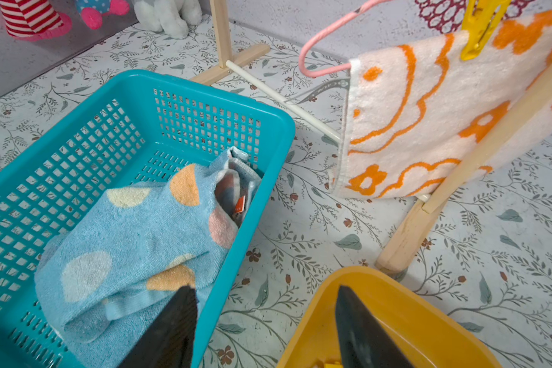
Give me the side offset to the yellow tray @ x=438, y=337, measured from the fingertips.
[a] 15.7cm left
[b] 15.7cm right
[b]
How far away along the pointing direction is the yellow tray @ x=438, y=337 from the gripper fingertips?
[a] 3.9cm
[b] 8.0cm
[b]
